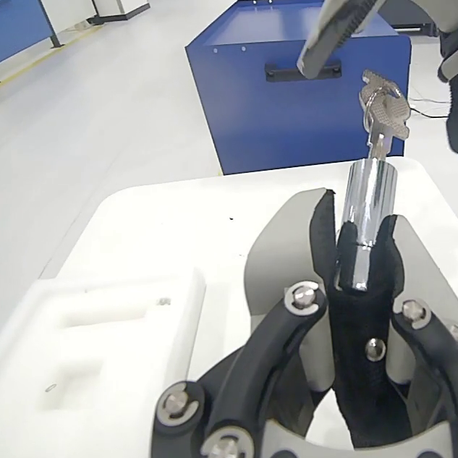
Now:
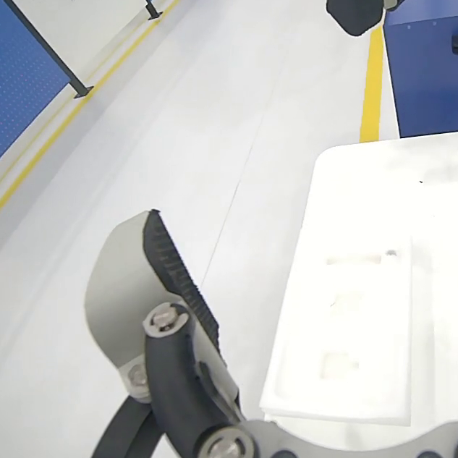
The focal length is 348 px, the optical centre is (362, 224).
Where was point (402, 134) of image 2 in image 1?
[222, 174]
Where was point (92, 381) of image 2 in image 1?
out of view
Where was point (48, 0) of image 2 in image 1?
out of view
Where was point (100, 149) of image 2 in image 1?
out of view
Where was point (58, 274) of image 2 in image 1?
out of view
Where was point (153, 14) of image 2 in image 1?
out of view
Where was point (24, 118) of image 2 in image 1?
out of view
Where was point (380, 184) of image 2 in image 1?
[179, 224]
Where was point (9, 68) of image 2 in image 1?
out of view
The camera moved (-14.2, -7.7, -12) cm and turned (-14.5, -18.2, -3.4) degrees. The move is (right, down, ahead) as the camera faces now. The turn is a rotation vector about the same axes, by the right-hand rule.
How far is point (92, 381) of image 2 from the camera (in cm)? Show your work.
In image 1: out of view, so can't triangulate
Depth by eye: about 122.6 cm
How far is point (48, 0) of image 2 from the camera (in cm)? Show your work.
In image 1: out of view, so can't triangulate
Depth by eye: about 246.9 cm
